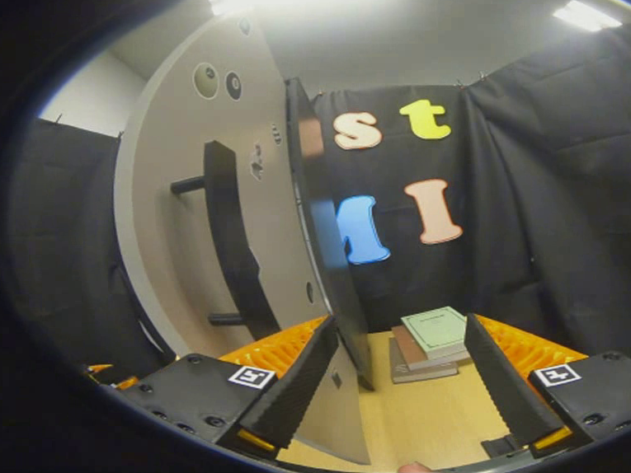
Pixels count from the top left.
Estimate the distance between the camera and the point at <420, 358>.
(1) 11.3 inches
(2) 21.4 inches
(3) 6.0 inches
2

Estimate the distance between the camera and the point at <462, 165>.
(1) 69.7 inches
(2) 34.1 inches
2

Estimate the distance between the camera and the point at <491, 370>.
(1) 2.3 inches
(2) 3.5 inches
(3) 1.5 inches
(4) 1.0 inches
2

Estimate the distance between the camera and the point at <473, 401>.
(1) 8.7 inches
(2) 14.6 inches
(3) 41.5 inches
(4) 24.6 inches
2

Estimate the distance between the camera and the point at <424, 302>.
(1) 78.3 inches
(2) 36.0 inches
2

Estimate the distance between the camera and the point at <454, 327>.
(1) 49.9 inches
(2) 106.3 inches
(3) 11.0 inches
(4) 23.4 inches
4

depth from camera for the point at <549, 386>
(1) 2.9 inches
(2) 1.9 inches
2

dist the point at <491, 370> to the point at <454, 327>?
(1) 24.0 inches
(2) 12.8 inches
1

